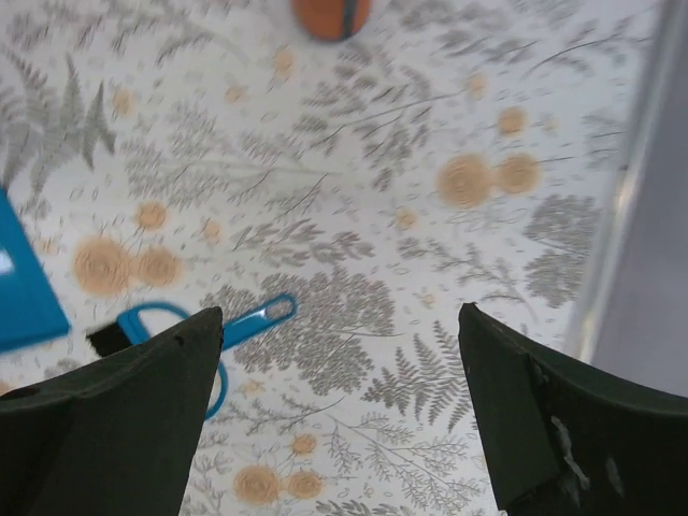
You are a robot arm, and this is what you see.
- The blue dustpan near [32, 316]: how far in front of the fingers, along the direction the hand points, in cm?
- 9.3cm
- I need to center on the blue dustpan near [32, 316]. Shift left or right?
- left
